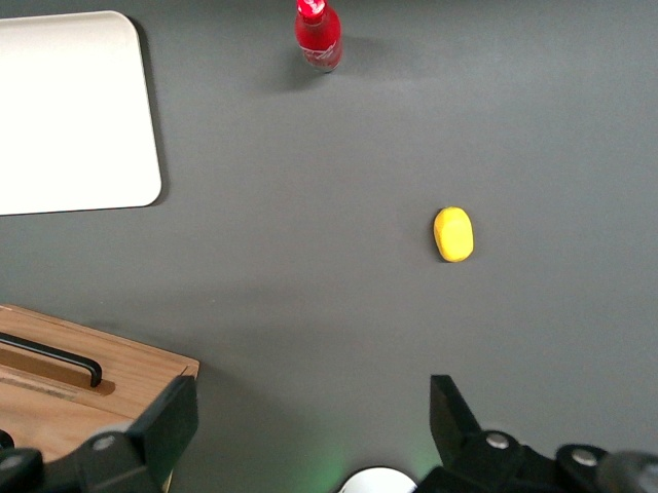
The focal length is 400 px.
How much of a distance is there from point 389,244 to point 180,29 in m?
0.422

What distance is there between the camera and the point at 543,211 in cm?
58.3

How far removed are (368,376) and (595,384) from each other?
1.222ft

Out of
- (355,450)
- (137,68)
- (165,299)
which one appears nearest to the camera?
(137,68)

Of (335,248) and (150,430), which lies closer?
(150,430)

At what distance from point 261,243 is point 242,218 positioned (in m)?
0.048

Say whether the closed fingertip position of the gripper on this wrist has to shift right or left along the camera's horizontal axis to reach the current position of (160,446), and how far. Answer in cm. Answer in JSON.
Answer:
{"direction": "left", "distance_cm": 4.1}

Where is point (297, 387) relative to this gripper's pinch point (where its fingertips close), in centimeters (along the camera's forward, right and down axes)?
(50.0, -5.0, 18.0)

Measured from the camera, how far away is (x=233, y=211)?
592 millimetres

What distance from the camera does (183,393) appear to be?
0.132m

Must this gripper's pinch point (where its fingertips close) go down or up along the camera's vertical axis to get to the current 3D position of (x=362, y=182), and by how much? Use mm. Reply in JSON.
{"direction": "up", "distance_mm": 148}

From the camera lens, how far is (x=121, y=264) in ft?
2.017

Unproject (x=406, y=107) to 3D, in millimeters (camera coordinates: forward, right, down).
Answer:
(555, 102, -197)

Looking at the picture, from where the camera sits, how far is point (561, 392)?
64.7cm

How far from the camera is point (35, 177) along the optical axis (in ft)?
1.927

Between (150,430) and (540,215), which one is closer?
(150,430)

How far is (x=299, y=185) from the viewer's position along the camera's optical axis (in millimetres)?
582

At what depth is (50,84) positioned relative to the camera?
558 mm

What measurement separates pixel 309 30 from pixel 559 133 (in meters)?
0.384

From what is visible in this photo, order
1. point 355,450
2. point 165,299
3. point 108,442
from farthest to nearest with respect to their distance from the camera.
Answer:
1. point 355,450
2. point 165,299
3. point 108,442

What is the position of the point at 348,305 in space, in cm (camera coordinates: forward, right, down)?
(62.2, 2.2, 9.2)

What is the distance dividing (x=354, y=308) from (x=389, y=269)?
0.272 feet

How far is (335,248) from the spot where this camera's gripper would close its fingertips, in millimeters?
450

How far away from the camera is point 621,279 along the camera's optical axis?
0.604 metres

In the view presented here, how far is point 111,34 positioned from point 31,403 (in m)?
0.500

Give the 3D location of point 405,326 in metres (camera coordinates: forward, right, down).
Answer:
(0.627, 0.114, 0.125)
